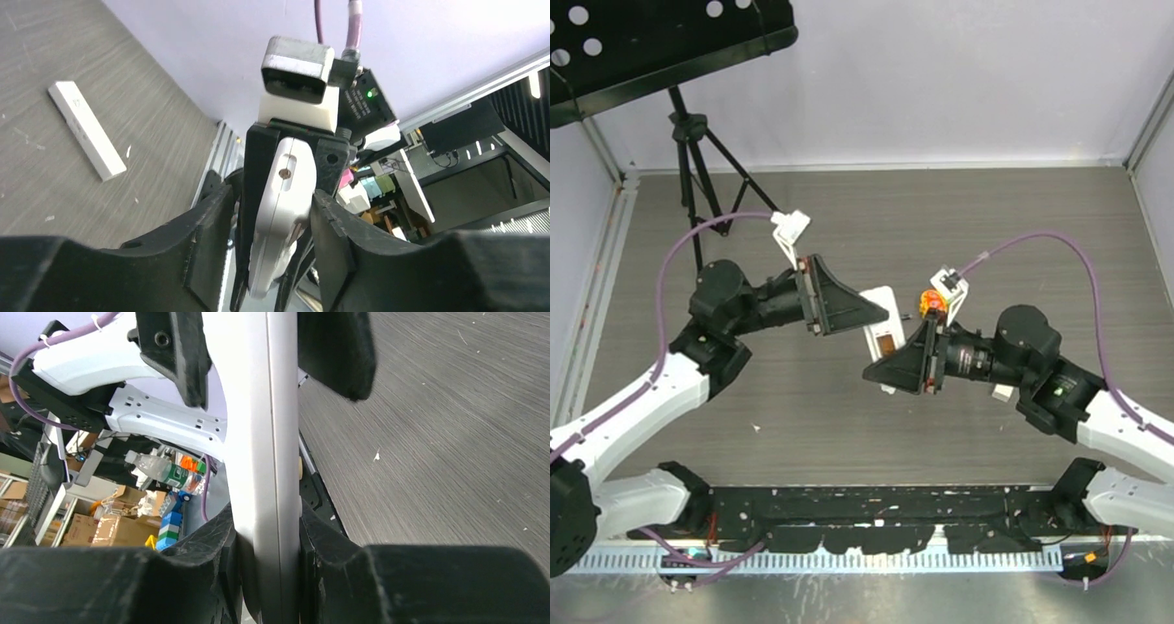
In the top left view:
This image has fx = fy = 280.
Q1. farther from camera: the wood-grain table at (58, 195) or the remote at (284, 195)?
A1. wood-grain table

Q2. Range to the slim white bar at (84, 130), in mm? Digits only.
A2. 397

